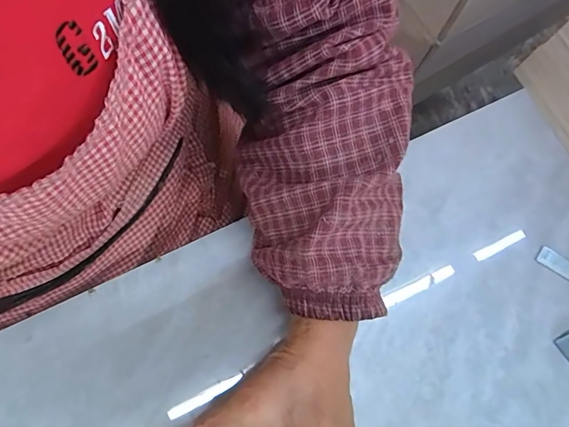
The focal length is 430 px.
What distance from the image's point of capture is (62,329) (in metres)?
0.306

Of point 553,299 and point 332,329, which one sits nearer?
point 332,329

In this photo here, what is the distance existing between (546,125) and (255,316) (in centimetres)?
28.2

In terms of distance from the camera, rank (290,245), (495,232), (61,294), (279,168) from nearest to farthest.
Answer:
1. (290,245)
2. (279,168)
3. (61,294)
4. (495,232)

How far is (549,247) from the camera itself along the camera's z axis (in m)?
0.350

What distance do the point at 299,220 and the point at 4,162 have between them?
0.525 ft

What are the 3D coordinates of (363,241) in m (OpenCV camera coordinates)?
(0.046, 0.017, 0.265)

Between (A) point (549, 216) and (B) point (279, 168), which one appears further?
(A) point (549, 216)

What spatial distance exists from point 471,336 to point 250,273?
169mm

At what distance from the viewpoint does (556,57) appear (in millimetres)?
350

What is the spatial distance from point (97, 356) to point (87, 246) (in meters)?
0.084

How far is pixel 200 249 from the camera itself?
1.071 feet

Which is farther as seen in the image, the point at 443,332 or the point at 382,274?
the point at 443,332

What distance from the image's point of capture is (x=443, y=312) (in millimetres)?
330

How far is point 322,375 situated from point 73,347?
0.185 meters

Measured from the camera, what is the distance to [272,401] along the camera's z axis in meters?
0.245

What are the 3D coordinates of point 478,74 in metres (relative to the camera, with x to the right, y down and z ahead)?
(0.500, -0.358, 1.209)

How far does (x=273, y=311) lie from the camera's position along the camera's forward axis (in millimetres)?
322

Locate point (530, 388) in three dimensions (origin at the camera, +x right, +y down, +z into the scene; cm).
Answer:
(17.3, 12.6, 31.9)

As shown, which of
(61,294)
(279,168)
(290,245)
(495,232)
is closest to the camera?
(290,245)

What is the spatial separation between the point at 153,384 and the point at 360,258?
0.173 m

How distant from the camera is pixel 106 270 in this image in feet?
1.093

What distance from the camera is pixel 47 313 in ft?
1.010
